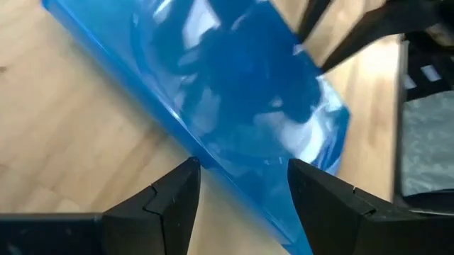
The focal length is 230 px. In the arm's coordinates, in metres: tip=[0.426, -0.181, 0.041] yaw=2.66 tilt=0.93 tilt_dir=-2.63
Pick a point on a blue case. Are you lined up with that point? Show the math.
Blue case: pixel (207, 57)
Spot straight below the gripper: (222, 177)
Error right in the picture ≈ -0.014 m
Error up in the picture ≈ 0.073 m
Picture right, in the arm's axes = (cos(yaw), sin(yaw)) = (cos(2.66), sin(2.66)) = (-0.886, 0.463)
Picture up, in the arm's axes = (-sin(yaw), cos(yaw)) = (-0.463, -0.886)
Move = error right × picture right + error up × picture up = -0.014 × (-0.886, 0.463) + 0.073 × (-0.463, -0.886) = (-0.021, -0.071) m
New position = tip + move = (0.426, -0.181) + (-0.021, -0.071) = (0.405, -0.252) m
Distance to move = √((-0.021)² + (-0.071)²) = 0.074 m
Lined up (within 0.02 m)? 0.074 ≥ 0.02, so no
